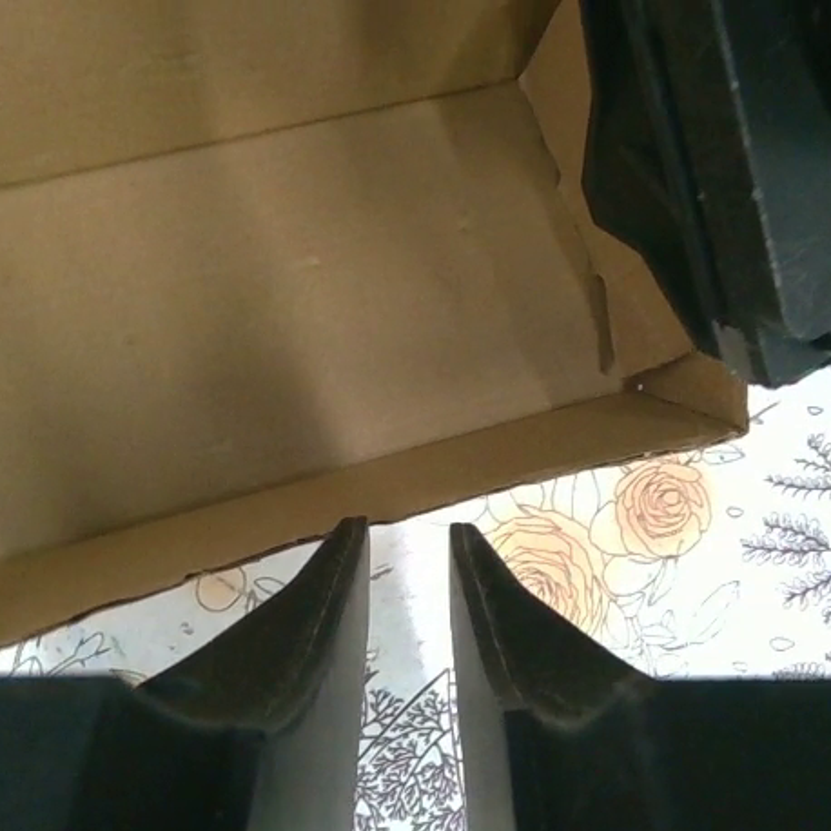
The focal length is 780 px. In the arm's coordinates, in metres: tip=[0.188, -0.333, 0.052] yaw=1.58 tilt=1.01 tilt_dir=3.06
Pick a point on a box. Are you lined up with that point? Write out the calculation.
Box: pixel (193, 294)
Spot straight below the gripper: (389, 543)
Error right in the picture ≈ -0.049 m
Error up in the picture ≈ 0.061 m
Picture right, in the arm's axes = (cos(yaw), sin(yaw)) = (cos(1.58), sin(1.58)) = (-0.009, 1.000)
Picture up, in the arm's axes = (-sin(yaw), cos(yaw)) = (-1.000, -0.009)
Move = error right * picture right + error up * picture up = -0.049 * (-0.009, 1.000) + 0.061 * (-1.000, -0.009) = (-0.061, -0.050) m
Target = tip + move = (0.188, -0.333) + (-0.061, -0.050) = (0.127, -0.383) m
Length of the move = sqrt((-0.061)^2 + (-0.050)^2) = 0.079 m
Lined up (within 0.02 m)? 0.079 >= 0.02, so no
